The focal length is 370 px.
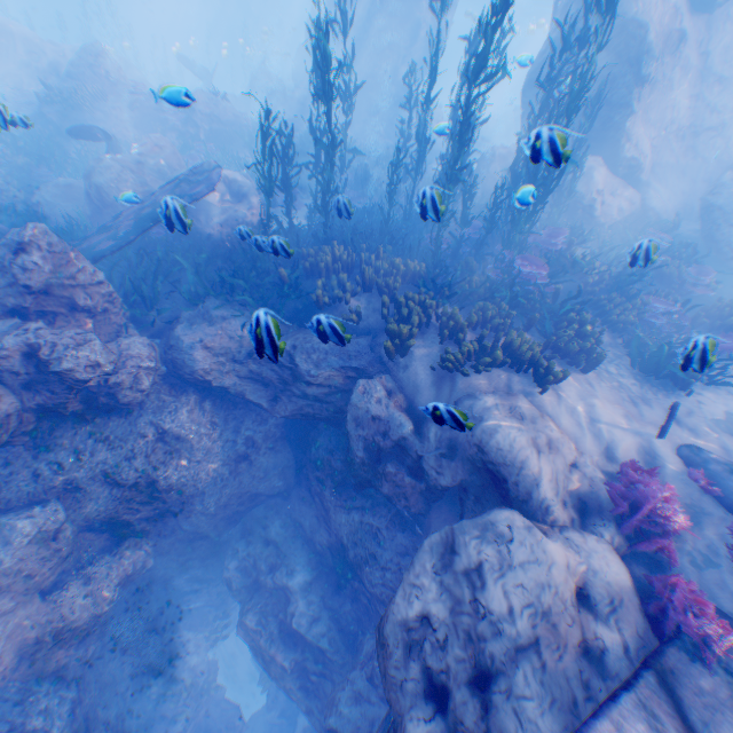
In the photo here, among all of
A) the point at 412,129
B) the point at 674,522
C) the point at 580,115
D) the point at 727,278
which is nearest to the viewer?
the point at 674,522

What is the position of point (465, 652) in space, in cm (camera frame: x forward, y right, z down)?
(470, 127, 367)

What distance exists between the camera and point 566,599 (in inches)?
190

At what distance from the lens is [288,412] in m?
8.38

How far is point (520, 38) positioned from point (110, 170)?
90868 millimetres

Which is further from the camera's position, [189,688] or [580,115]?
[580,115]

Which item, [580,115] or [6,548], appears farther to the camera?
[580,115]

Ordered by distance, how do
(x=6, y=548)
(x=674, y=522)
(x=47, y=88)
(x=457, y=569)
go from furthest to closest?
(x=47, y=88)
(x=6, y=548)
(x=674, y=522)
(x=457, y=569)

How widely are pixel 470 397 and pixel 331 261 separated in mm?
5318

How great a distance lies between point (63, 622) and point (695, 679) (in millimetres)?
9906

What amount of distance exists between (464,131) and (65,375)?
965 centimetres

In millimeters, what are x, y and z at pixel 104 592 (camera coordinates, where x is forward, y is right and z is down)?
(7512, -5364, 4636)

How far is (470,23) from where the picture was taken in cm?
6125

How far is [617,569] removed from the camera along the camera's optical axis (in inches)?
200

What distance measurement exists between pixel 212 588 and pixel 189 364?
828cm

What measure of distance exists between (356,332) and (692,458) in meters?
7.13

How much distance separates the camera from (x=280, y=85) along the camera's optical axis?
29141 mm

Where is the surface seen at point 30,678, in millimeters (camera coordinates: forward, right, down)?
(6832, -6266, 5818)

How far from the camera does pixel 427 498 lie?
25.3ft

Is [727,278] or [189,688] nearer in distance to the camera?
[189,688]

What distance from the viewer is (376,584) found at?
7.92 m

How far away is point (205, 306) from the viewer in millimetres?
9148

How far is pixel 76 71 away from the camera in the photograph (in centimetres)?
1850
